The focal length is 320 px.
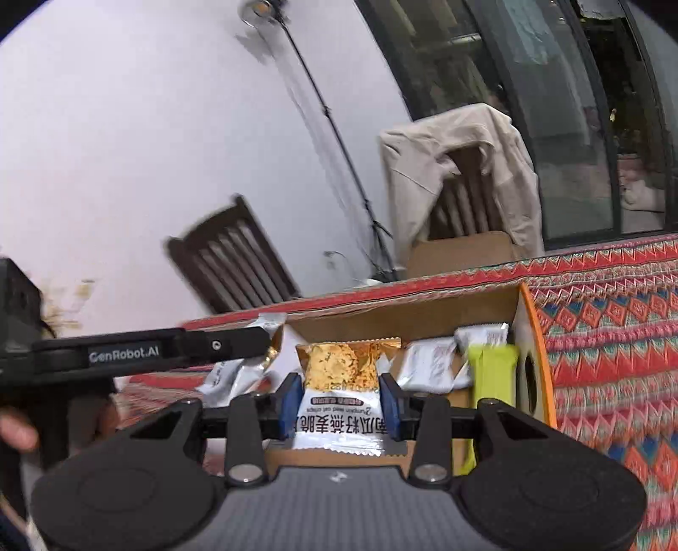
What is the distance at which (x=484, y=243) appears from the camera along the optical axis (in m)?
0.968

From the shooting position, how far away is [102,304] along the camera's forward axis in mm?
649

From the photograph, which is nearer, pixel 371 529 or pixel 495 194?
pixel 371 529

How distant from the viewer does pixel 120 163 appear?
2.289 feet

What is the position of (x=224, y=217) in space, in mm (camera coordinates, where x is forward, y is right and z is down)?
(1026, -404, -313)

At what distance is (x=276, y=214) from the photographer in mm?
1278

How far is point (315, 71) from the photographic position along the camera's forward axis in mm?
1309

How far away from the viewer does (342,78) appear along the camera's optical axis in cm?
133.3

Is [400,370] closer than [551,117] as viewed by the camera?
Yes

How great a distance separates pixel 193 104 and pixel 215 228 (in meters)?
0.530

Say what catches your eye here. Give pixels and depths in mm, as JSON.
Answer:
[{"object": "yellow-green bar", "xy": [491, 373], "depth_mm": 272}, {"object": "gold-and-white oat crisp packet", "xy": [339, 381], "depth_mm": 129}]

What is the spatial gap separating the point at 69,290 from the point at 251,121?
1.028m

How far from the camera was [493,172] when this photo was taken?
89.3cm

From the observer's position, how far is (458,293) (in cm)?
33.8

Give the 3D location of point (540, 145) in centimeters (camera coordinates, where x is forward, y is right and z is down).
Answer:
(153.5, 129.2, -104.1)

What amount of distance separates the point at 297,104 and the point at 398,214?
0.901m

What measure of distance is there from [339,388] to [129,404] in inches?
26.55

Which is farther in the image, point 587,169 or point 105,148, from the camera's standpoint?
point 587,169
